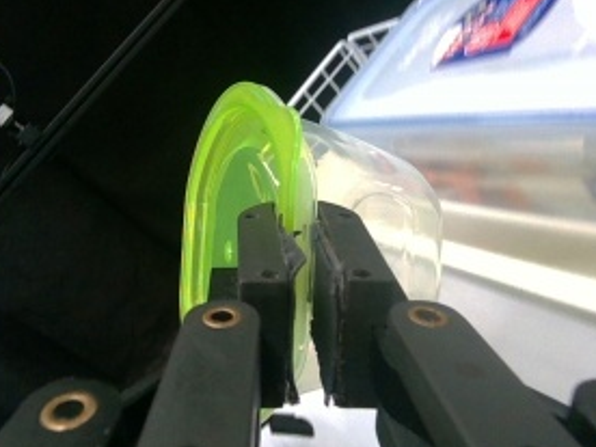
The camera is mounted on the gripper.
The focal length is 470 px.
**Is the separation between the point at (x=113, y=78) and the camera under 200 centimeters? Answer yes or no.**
Yes.

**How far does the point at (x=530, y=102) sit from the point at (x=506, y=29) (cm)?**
About 5.9 centimeters.

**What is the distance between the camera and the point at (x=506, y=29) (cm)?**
About 21.9 centimeters.

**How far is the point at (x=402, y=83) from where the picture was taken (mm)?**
About 254 millimeters.

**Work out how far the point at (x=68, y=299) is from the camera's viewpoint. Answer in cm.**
About 117.6 centimeters.

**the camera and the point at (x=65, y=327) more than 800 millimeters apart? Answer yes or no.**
Yes.

